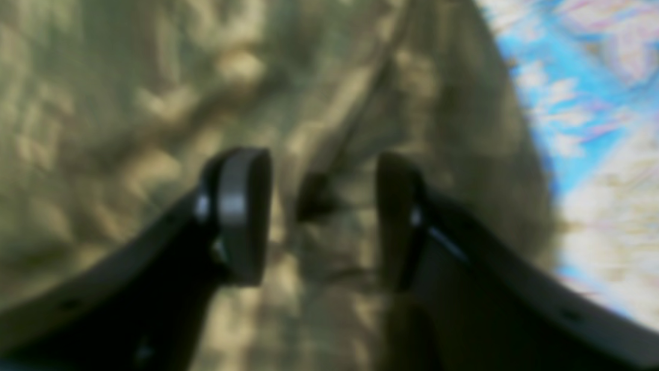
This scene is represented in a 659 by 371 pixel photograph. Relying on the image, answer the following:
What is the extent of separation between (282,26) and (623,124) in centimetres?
21.0

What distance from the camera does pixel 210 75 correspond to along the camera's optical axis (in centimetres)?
18.8

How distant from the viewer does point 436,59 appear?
0.198 m

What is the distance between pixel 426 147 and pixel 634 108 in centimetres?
13.8

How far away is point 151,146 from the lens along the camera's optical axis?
18.5cm

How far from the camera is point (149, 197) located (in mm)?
185

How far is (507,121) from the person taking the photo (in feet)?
0.622

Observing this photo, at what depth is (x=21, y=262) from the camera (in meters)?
0.179

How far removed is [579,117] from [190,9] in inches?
9.46

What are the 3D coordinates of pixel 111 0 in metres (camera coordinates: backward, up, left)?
(-0.193, 0.110, 0.131)

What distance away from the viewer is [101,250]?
0.594 feet

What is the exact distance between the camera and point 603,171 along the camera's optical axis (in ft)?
0.650

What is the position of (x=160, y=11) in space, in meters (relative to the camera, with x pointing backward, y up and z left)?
(-0.194, 0.104, 0.101)

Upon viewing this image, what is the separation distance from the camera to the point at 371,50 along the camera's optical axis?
7.53 inches

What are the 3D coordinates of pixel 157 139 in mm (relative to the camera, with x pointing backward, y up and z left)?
(-185, 26, 98)

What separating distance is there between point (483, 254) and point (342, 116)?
0.128 metres

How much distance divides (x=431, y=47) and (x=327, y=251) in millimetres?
134

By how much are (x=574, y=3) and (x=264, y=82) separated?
19.6cm
